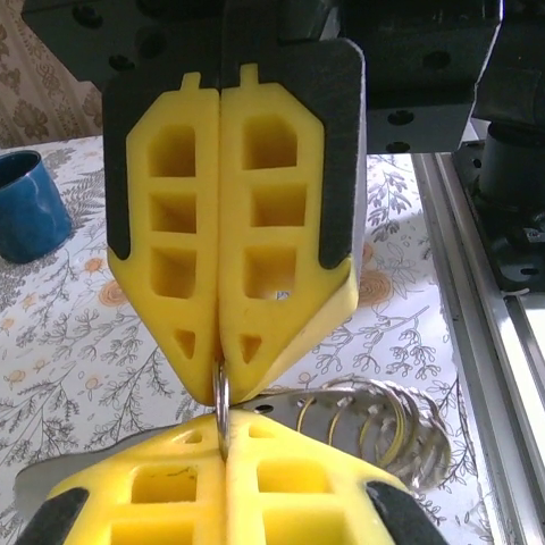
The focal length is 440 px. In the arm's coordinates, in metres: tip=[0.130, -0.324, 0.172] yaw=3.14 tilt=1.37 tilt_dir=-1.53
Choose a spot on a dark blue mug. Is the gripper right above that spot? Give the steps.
Dark blue mug: at (8, 195)
Spot straight below the gripper: (226, 435)
Offset right in the picture ≈ -0.213 m
Offset up in the picture ≈ 0.309 m
Picture right, in the arm's axes = (cos(yaw), sin(yaw)) = (cos(3.14), sin(3.14)) = (-1.000, 0.002)
Picture up, in the arm's axes = (-sin(yaw), cos(yaw)) = (-0.002, -1.000)
Move = offset right × picture right + offset up × picture up = -0.213 × (-1.000, 0.002) + 0.309 × (-0.002, -1.000) = (0.212, -0.309) m
New position = tip + move = (0.130, -0.324) + (0.212, -0.309) = (0.342, -0.633) m
Distance to move = √(0.212² + (-0.309)²) = 0.375 m
Lined up (within 0.02 m)? 0.375 ≥ 0.02, so no
